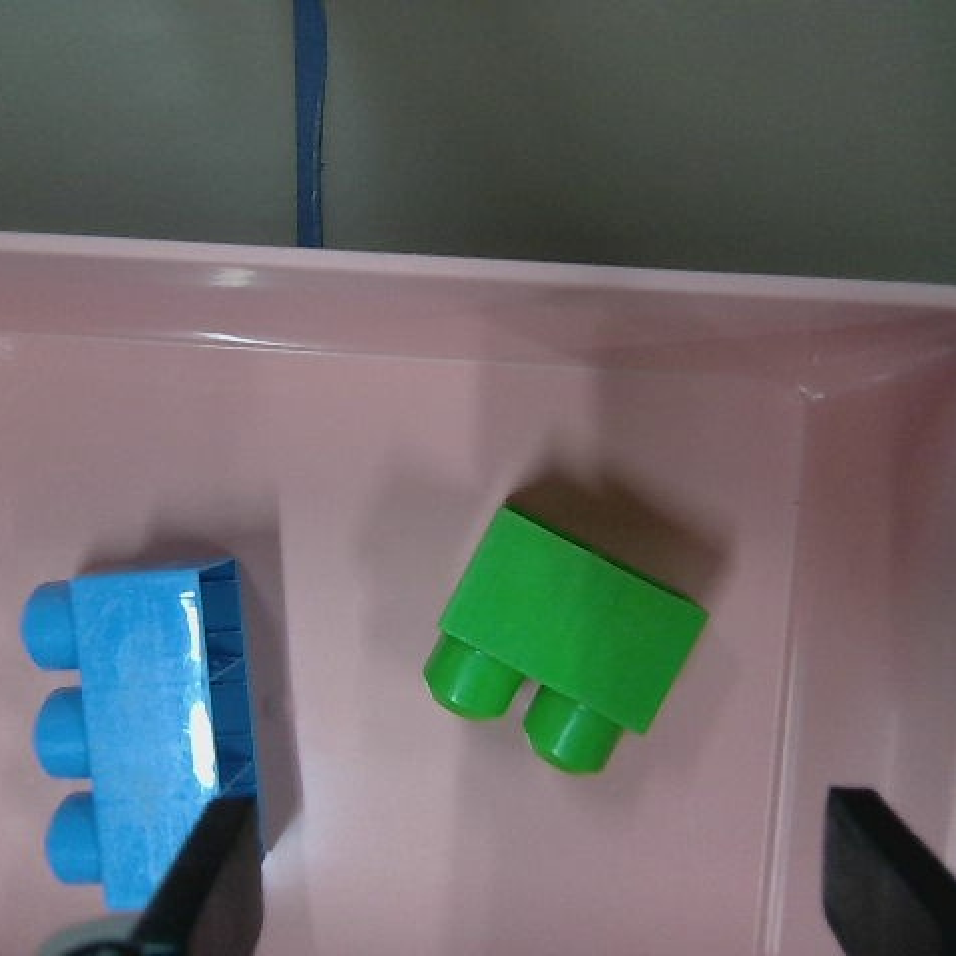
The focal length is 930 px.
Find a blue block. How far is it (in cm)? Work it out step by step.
Pixel: (152, 725)
Endpoints: (37, 749), (252, 726)
Size in pixels = sqrt((252 - 37)**2 + (749 - 726)**2) = 216 px
Physical size ~ 5.9 cm
Distance = focal length * physical size / size in pixels = 930 * 5.9 / 216 = 25.4 cm
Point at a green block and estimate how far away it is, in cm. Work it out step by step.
Pixel: (546, 612)
Endpoints: (455, 593), (661, 702)
Size in pixels = sqrt((661 - 455)**2 + (702 - 593)**2) = 233 px
Physical size ~ 6.1 cm
Distance = focal length * physical size / size in pixels = 930 * 6.1 / 233 = 24.3 cm
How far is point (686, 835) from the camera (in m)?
0.28
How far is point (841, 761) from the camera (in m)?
0.23
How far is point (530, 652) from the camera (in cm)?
24.5
